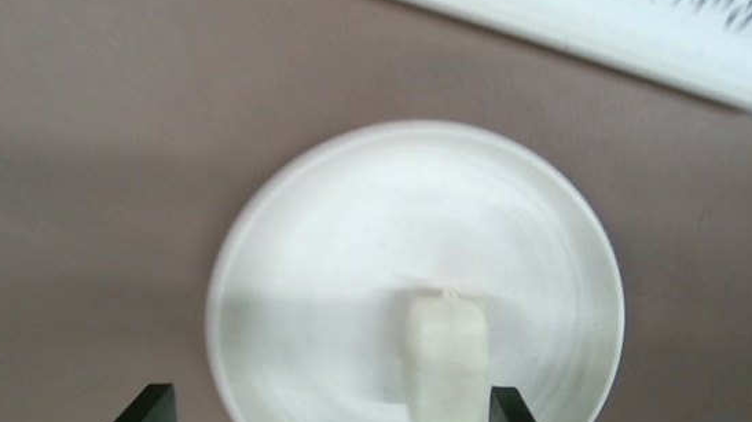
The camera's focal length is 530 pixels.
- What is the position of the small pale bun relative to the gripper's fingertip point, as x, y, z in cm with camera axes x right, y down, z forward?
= 4.8, 0.6, 9.0
